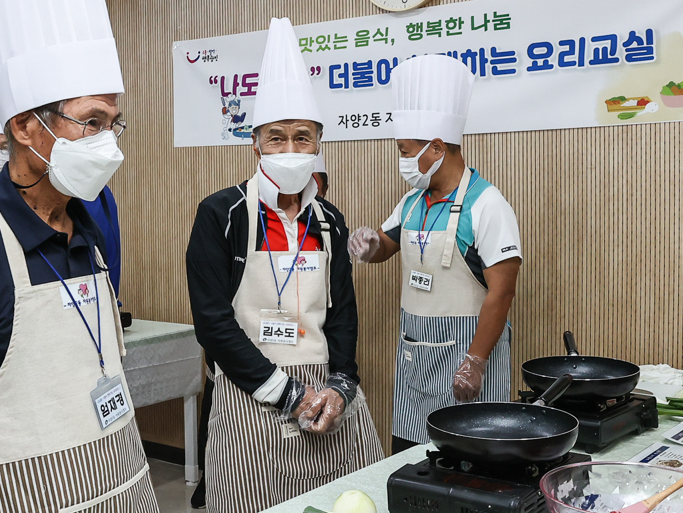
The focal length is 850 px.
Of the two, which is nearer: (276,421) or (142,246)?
(276,421)

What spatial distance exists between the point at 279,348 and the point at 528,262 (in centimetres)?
149

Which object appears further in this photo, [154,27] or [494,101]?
[154,27]

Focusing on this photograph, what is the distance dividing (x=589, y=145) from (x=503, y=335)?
0.94m

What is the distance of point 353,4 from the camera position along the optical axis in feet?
13.6

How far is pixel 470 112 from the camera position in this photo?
3.85 metres

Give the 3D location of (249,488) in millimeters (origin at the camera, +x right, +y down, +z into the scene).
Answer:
(-289, 718, 2653)

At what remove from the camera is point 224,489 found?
2693 mm

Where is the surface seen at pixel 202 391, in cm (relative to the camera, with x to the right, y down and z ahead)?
(-80, 77, 489)

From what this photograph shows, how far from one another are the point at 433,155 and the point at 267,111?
74 centimetres

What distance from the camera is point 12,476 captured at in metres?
1.68

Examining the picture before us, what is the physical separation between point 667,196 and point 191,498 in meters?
2.73

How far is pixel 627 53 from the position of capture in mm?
3471

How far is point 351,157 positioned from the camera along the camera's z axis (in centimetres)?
424

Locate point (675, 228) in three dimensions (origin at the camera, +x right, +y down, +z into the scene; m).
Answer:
(1.33, -0.12, 3.45)

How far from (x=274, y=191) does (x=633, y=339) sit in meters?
1.73

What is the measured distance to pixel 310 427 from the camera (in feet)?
8.52

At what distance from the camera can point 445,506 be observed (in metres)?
1.70

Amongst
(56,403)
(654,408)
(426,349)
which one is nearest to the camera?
(56,403)

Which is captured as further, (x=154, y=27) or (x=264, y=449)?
(x=154, y=27)

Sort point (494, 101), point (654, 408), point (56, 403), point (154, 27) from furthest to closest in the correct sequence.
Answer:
point (154, 27) → point (494, 101) → point (654, 408) → point (56, 403)

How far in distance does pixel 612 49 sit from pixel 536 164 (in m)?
0.56

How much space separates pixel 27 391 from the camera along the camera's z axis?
1690 mm
